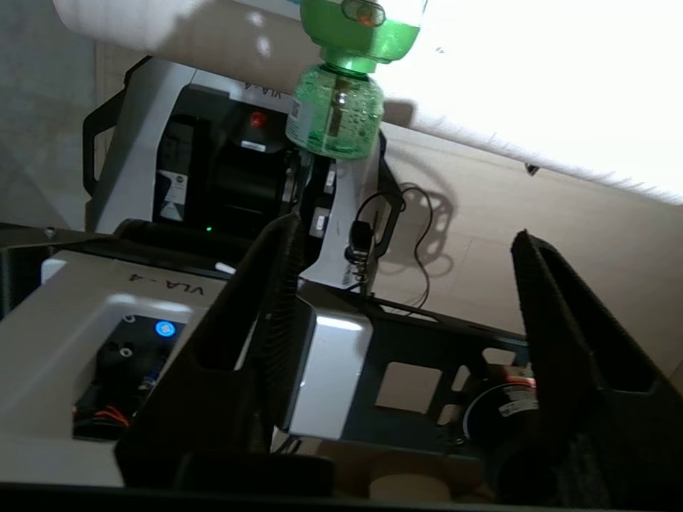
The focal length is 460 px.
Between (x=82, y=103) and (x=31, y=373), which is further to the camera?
(x=82, y=103)

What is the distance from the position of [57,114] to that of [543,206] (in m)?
1.193

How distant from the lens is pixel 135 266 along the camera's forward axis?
0.402m

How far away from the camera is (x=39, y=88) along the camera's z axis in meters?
1.050

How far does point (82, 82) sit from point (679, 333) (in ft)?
5.782

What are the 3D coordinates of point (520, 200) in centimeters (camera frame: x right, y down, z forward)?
(45.9, -14.2, 115.2)

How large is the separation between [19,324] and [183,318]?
10.5 cm

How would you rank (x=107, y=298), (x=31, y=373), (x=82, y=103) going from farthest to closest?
(x=82, y=103) → (x=107, y=298) → (x=31, y=373)

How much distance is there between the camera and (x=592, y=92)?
305 millimetres

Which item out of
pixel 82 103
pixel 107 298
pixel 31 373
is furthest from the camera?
pixel 82 103

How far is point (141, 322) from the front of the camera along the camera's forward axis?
415 mm

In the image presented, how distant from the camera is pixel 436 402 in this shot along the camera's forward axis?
45.5 centimetres

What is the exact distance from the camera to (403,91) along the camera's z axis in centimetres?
30.6

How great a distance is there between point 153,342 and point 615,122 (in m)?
0.419

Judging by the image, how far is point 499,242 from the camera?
1212mm

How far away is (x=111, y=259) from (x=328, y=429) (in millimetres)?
255

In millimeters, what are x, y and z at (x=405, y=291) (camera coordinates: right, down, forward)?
(176, 98, 1271)

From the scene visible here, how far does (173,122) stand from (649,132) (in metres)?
0.644

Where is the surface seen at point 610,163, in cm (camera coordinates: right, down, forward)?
(20.1, -6.9, 33.0)

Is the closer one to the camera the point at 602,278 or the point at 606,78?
the point at 606,78

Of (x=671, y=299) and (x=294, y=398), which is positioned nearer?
(x=294, y=398)

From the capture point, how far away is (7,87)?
1.047 m

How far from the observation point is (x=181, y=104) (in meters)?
0.708
